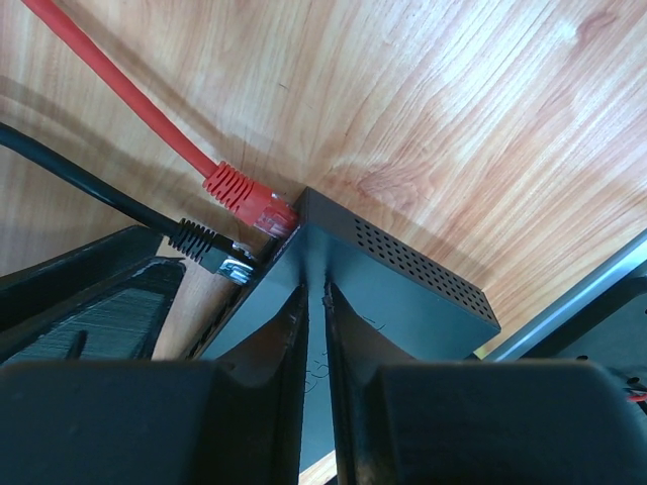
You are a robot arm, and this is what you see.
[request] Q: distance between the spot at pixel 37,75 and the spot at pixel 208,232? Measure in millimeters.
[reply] About 75 millimeters.
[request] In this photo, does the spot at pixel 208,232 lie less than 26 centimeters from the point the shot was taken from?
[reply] Yes.
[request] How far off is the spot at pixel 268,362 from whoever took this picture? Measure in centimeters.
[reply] About 7.7 centimeters.
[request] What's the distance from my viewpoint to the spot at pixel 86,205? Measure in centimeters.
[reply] About 15.5 centimeters.
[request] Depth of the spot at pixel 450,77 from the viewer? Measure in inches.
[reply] About 5.0 inches.
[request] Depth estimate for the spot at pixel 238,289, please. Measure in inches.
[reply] About 6.9 inches.
